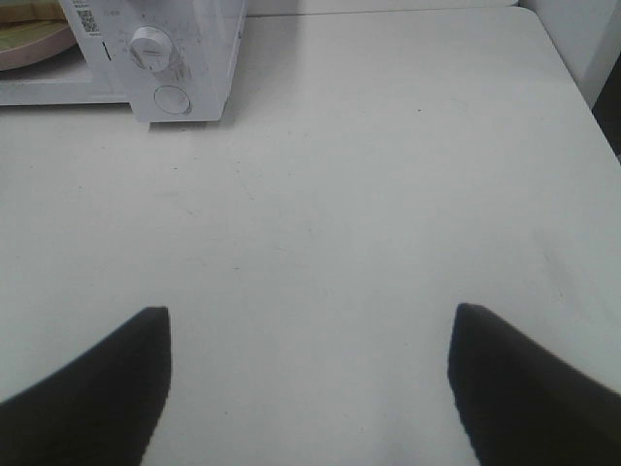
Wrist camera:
Forward gap along the gripper's axis between gripper tips and the round button at pixel column 171, row 99 in cm? 41.4 cm
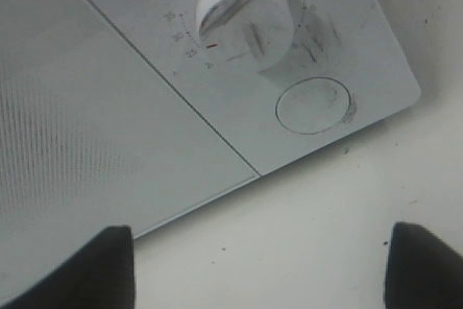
Forward gap along the gripper's axis between gripper tips and the round button at pixel column 315, row 104 in cm? 13.1 cm
